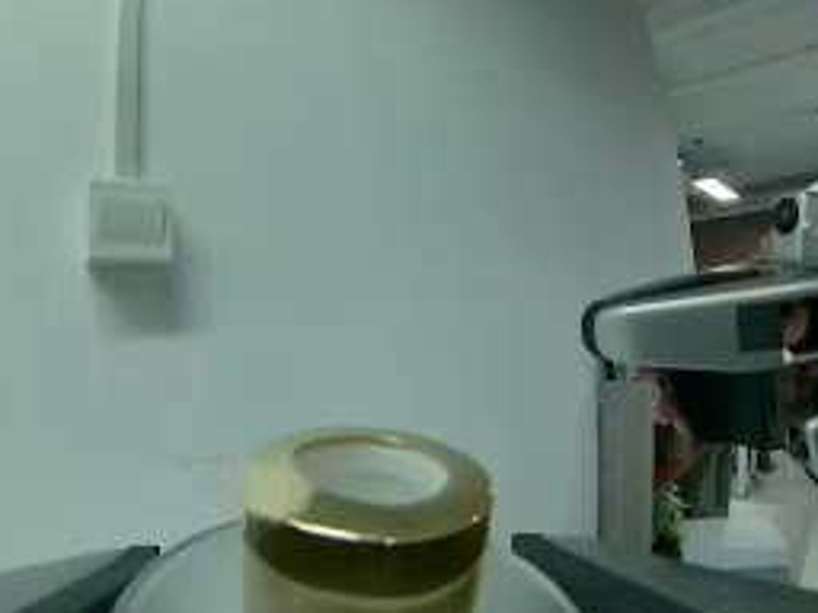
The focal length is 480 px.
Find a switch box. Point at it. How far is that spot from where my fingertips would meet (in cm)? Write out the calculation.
Where the fingertips would meet: at (379, 544), depth ≈ 11.0 cm
Switch box: at (129, 221), depth ≈ 43.7 cm
Ahead = object depth - fingertip depth = 43.7 - 11.0 = 32.7 cm
Right of the fingertips ≈ -21.7 cm
Down from the fingertips ≈ -15.2 cm
Total distance = √(ahead² + right² + down²) = √(32.7² + (-21.7)² + (-15.2)²) = 42.1 cm
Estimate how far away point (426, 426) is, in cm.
70.5
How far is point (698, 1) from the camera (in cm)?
159.8
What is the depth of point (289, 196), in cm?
58.9
